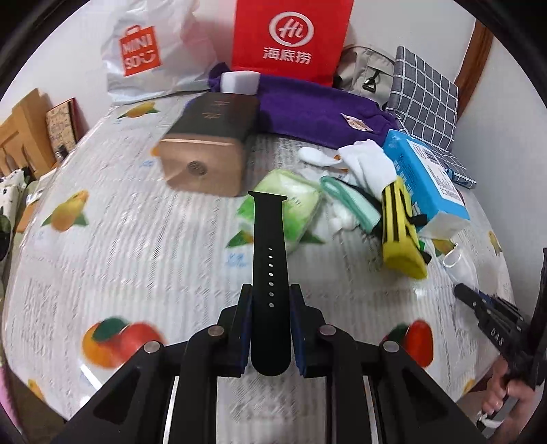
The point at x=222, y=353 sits 6.9 centimetres from the camera.
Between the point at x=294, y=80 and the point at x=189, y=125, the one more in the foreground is the point at x=189, y=125.
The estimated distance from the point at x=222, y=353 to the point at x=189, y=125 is 18.1 centimetres.
